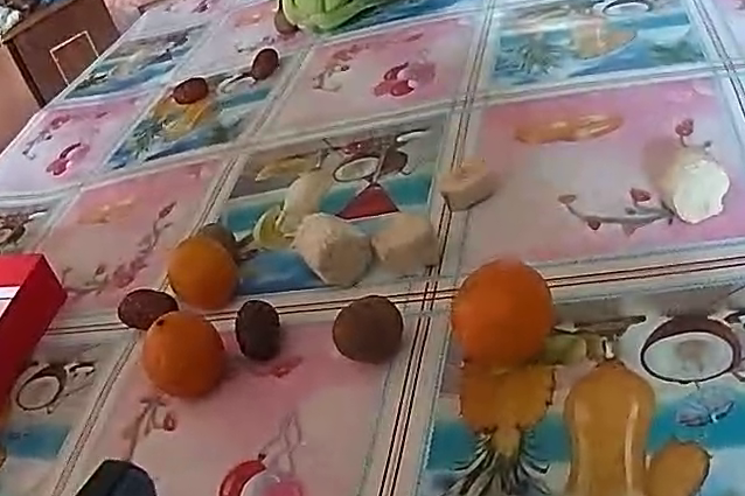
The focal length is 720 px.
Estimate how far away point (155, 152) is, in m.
0.467
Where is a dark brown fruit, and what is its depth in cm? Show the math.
Pixel: (366, 328)
Edge pixels: (332, 329), (403, 329)
Apparent size = 403 - 332 = 71 px
Physical size: about 2.6 cm
Depth = focal length * physical size / apparent size = 720 * 2.6 / 71 = 26.4 cm
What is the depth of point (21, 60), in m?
1.380
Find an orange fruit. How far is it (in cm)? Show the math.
Pixel: (502, 312)
Edge pixels: (502, 259), (502, 367)
Apparent size = 367 - 259 = 108 px
Physical size: about 3.6 cm
Depth = focal length * physical size / apparent size = 720 * 3.6 / 108 = 24.0 cm
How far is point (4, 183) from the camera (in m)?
0.502
